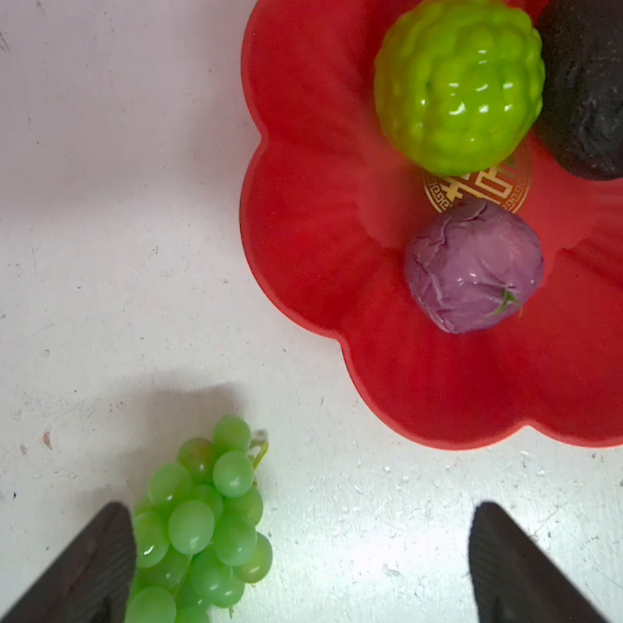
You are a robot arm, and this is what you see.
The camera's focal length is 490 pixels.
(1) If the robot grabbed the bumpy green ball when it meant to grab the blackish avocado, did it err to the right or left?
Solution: Left.
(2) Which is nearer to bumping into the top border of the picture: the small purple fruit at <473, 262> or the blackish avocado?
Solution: The blackish avocado.
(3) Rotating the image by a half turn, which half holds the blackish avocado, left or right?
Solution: Left.
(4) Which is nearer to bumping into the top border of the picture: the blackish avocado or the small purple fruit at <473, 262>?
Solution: The blackish avocado.
